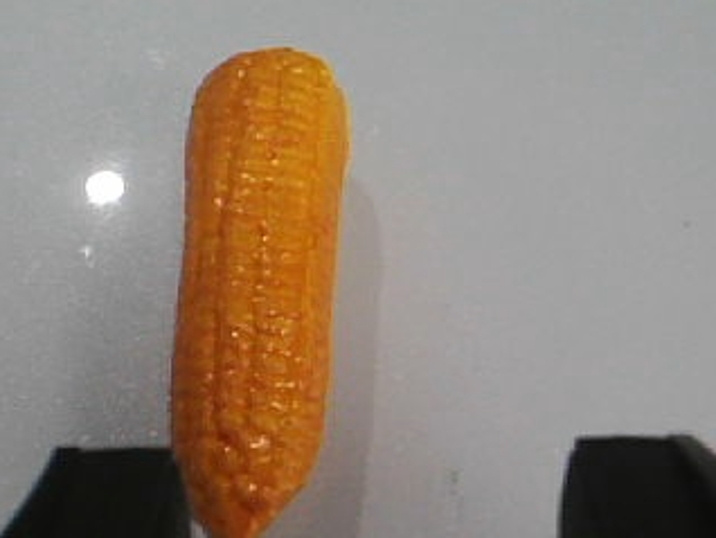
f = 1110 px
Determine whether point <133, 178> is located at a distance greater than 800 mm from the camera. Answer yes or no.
no
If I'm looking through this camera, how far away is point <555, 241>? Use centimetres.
Somewhere near 32.6 cm.
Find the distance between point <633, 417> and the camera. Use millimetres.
About 302 mm.
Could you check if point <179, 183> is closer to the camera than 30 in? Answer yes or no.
yes
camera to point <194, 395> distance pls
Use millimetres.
Estimated at 268 mm.
